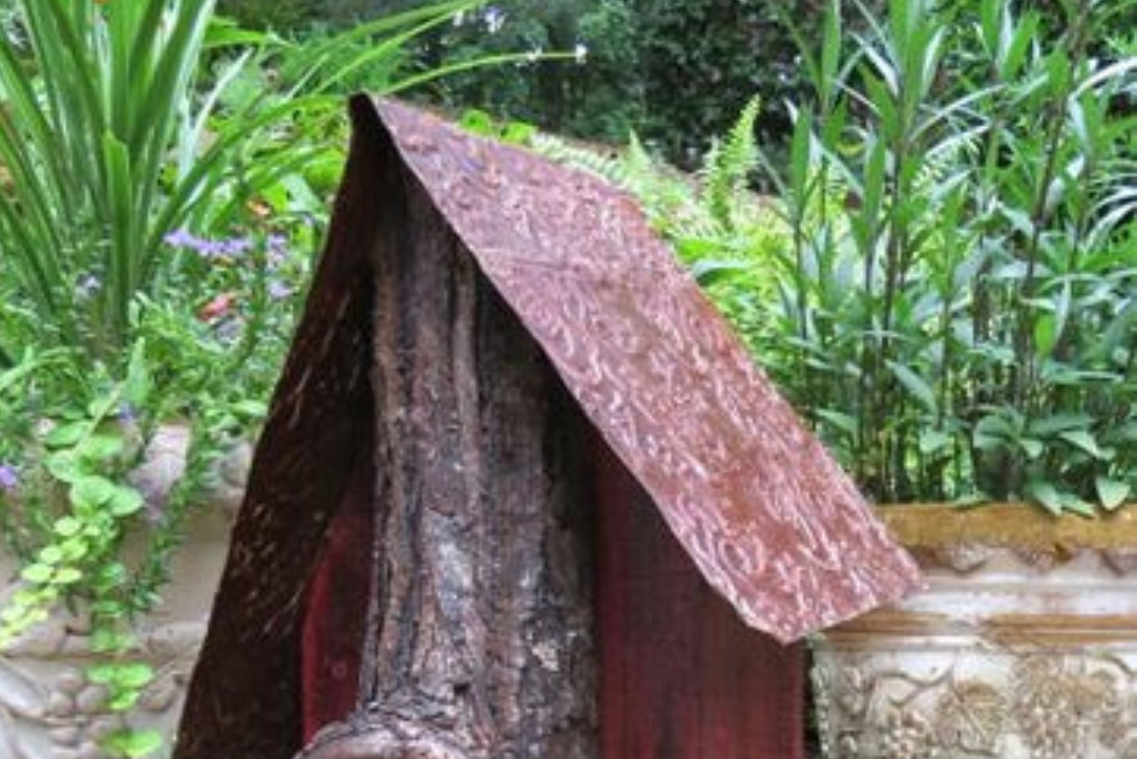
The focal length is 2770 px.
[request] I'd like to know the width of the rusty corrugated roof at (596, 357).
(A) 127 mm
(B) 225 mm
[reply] (B)
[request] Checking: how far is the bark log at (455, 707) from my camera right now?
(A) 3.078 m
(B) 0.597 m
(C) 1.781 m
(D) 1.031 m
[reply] (D)
